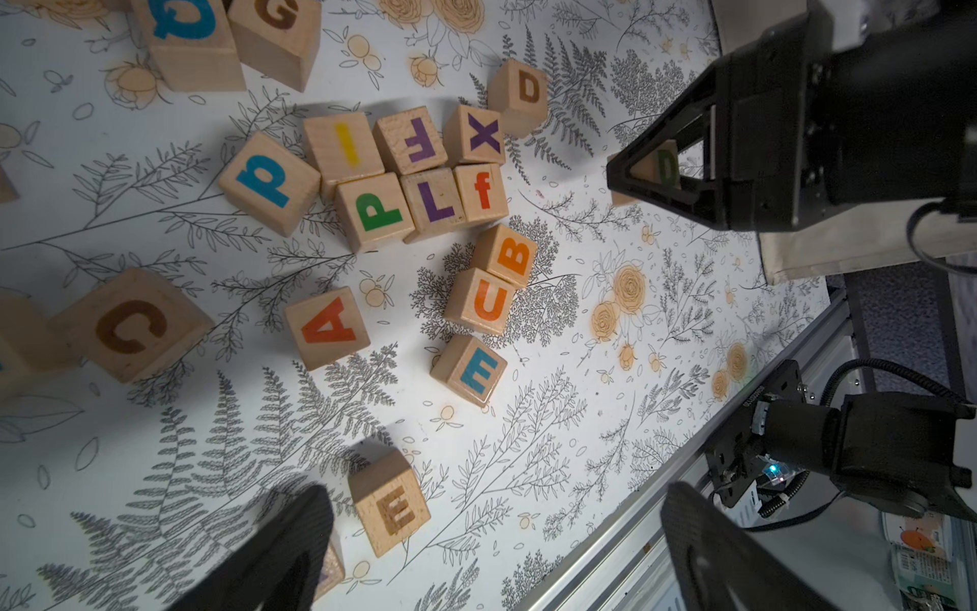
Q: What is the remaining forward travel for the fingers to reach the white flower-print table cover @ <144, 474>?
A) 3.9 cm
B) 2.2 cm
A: A
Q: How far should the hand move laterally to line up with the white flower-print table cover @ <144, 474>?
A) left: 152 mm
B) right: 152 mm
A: A
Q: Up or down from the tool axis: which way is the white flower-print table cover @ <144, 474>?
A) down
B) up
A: A
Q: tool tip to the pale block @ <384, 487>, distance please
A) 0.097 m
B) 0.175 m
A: A
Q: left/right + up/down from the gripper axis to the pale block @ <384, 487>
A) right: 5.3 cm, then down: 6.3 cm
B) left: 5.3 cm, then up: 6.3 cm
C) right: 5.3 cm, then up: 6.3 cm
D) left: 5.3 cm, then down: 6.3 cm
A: D
